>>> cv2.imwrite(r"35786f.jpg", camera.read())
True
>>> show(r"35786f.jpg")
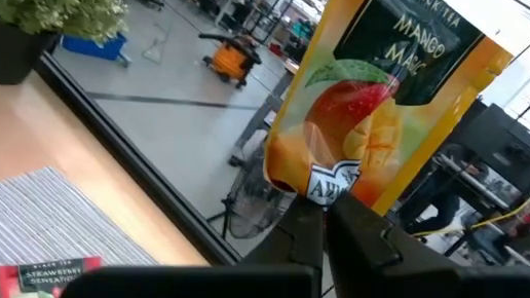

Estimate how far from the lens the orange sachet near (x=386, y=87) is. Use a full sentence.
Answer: Relative to the camera, the orange sachet near (x=386, y=87) sits at a depth of 0.093 m.
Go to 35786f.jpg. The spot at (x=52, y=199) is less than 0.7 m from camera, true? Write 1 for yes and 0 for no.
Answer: 1
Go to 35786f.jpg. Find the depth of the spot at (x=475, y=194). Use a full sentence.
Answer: The camera sees the spot at (x=475, y=194) at a depth of 2.260 m.
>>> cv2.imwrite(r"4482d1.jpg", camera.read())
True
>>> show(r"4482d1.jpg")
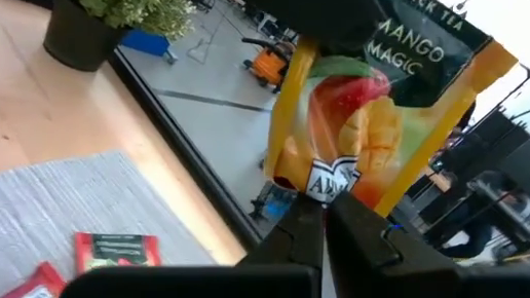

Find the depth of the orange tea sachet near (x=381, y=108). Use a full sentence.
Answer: The orange tea sachet near (x=381, y=108) lies at roughly 0.098 m from the camera.
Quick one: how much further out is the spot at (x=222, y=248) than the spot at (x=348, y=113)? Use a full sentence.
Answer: How much farther the spot at (x=222, y=248) is than the spot at (x=348, y=113) from the camera: 0.257 m.
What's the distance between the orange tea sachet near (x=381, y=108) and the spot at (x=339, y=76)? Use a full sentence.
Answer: The spot at (x=339, y=76) lies at a distance from the orange tea sachet near (x=381, y=108) of about 0.016 m.
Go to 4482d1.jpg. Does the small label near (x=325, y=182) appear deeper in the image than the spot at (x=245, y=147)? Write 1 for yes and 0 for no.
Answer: 0
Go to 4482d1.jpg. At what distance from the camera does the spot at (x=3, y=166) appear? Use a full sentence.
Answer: In camera coordinates, the spot at (x=3, y=166) has a depth of 0.269 m.
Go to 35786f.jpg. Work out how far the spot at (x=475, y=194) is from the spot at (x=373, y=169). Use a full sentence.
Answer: Measured point to point, the spot at (x=475, y=194) and the spot at (x=373, y=169) are 2.632 m apart.
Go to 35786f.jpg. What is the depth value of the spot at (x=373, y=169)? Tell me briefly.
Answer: The spot at (x=373, y=169) sits 0.100 m from the camera.
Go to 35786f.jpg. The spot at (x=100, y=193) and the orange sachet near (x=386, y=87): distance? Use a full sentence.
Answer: The 3D distance between the spot at (x=100, y=193) and the orange sachet near (x=386, y=87) comes to 0.331 m.
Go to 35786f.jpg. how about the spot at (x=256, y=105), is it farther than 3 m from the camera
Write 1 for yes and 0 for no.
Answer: 1
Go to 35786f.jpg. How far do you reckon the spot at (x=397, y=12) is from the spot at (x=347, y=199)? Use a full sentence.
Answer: The straight-line distance between the spot at (x=397, y=12) and the spot at (x=347, y=199) is 0.052 m.
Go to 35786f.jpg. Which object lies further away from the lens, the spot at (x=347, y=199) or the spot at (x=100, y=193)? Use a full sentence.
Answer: When the spot at (x=347, y=199) and the spot at (x=100, y=193) are compared by camera distance, the farther is the spot at (x=100, y=193).
